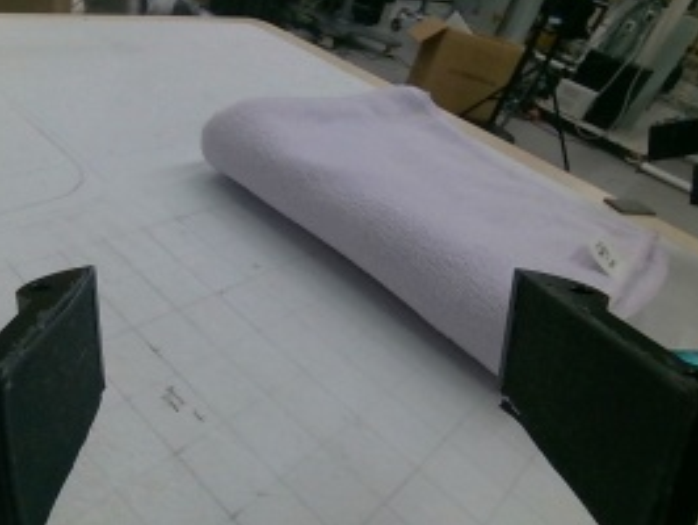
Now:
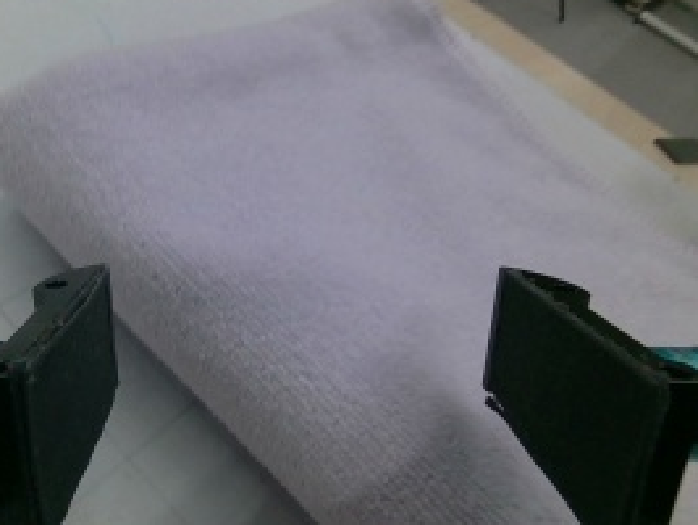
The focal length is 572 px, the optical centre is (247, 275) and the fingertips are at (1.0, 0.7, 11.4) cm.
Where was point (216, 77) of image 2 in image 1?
[313, 113]
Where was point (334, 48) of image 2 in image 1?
[370, 112]
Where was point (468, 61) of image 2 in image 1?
[449, 123]
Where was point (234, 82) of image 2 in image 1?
[321, 117]
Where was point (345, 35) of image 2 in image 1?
[375, 107]
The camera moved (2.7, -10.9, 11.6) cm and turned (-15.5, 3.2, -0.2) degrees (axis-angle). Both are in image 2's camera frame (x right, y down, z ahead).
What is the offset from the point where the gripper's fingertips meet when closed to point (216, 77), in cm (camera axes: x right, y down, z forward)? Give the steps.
In image 1: (313, 113)
Lens distortion: small
Corrected for the turn = (313, 113) rotated by (15.5, -3.2, 0.2) degrees = (288, -71)
Shift in y = -71 - 77 = -148 px
Pixels from centre = -71 - 275 = -346 px
Depth = (focal length * move down - pixels from centre * move ahead) / shift = (572 * (-10.9) - (-346) * 11.6) / (-148) = (-6234.8 - (-4013.6)) / (-148) = -2221.2 / (-148) = 15.0 cm
Right of the camera = (x - centre x) * depth / focal length = (216 - 247) * 15.0 / 572 = -0.8 cm
Down from the camera = (y - centre y) * depth / focal length = (77 - 275) * 15.0 / 572 = -5.2 cm
Offset = (right, down, depth) - fingertips = (-0.8, -5.2, 15.0) - (1.0, 0.7, 11.4) = (-1.8, -5.9, 3.6) cm
Between the fingers? no
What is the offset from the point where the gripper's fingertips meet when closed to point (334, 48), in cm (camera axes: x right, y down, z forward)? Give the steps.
In image 1: (370, 112)
Lens distortion: small
Corrected for the turn = (370, 112) rotated by (15.5, -3.2, 0.2) degrees = (351, -71)
Shift in y = -71 - 48 = -119 px
Pixels from centre = -71 - 275 = -346 px
Depth = (focal length * move down - pixels from centre * move ahead) / shift = (572 * (-10.9) - (-346) * 11.6) / (-119) = (-6234.8 - (-4013.6)) / (-119) = -2221.2 / (-119) = 18.7 cm
Right of the camera = (x - centre x) * depth / focal length = (334 - 247) * 18.7 / 572 = 2.8 cm
Down from the camera = (y - centre y) * depth / focal length = (48 - 275) * 18.7 / 572 = -7.4 cm
Offset = (right, down, depth) - fingertips = (2.8, -7.4, 18.7) - (1.0, 0.7, 11.4) = (1.8, -8.1, 7.3) cm
Between the fingers? no
